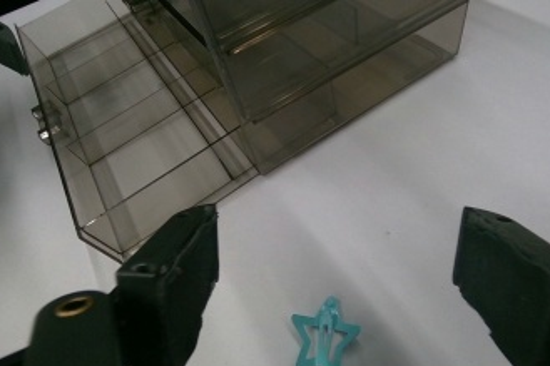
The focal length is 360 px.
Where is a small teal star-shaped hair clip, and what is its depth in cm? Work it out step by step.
Position in the image: (328, 325)
Opposite edges: (302, 339), (358, 333)
Apparent size = sqrt((358 - 302)^2 + (339 - 333)^2) = 56 px
Actual size ≈ 2.1 cm
Distance from the camera = focal length * actual size / apparent size = 360 * 2.1 / 56 = 13.5 cm
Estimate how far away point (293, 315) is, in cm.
13.9
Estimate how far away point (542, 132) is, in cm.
16.6
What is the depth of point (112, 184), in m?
0.201
